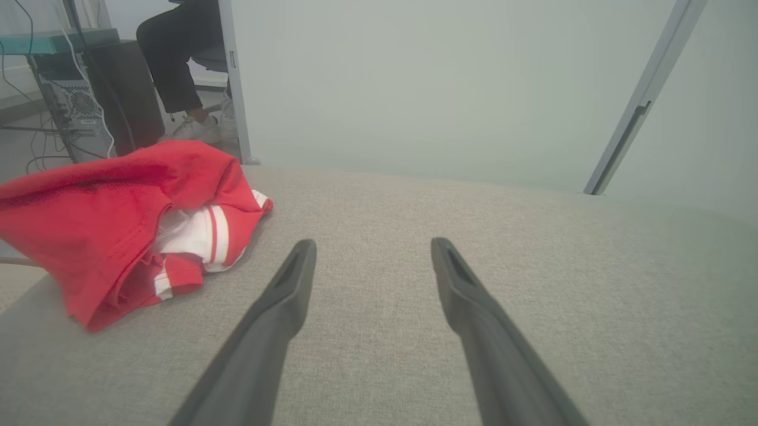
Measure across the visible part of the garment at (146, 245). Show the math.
True span ≈ 12.5 cm
Edge pixels: (109, 158), (169, 297)
Apparent span = √((169 − 109)² + (297 − 158)²) = 151 px
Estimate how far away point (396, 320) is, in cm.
24.4
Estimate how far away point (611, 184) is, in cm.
81.3
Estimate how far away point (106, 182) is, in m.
0.235
